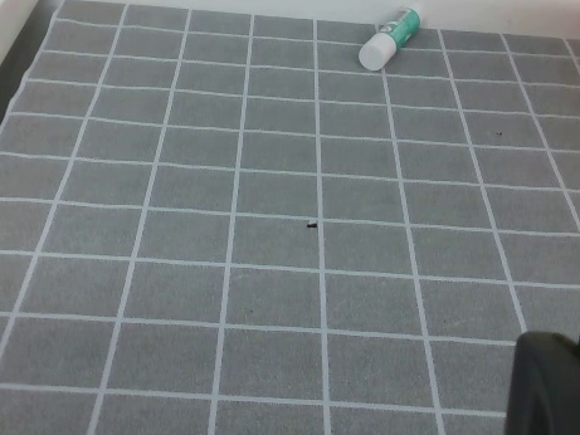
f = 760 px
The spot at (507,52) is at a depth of 55.7 centimeters.
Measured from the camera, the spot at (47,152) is 41.8 centimeters away.
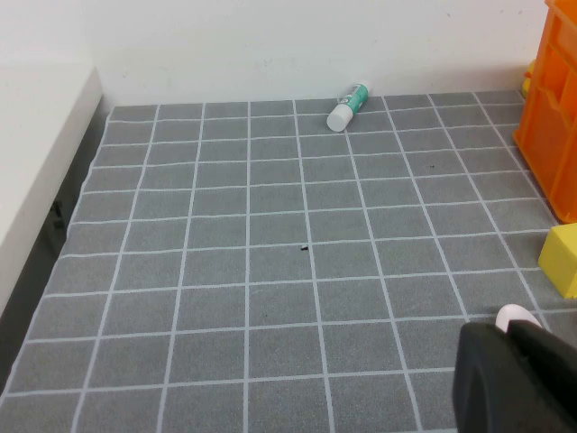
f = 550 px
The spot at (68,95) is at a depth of 50.0 centimeters.
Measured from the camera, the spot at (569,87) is 40.4 centimeters away.
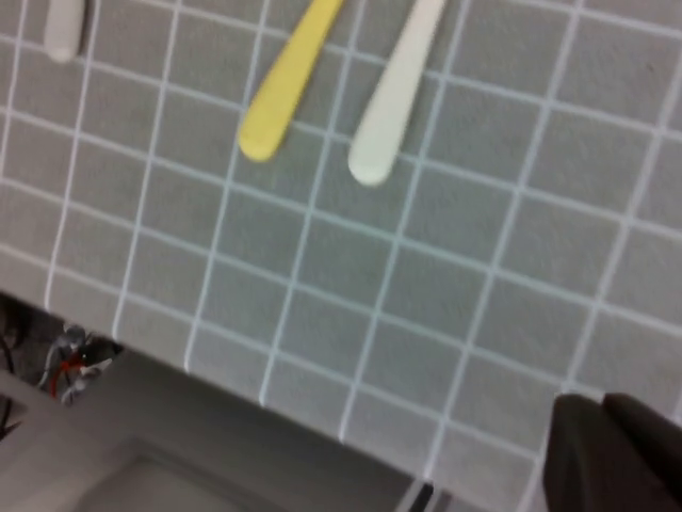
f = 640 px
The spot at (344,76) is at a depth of 32.4 centimeters.
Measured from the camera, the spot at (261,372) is 36.3 centimeters away.
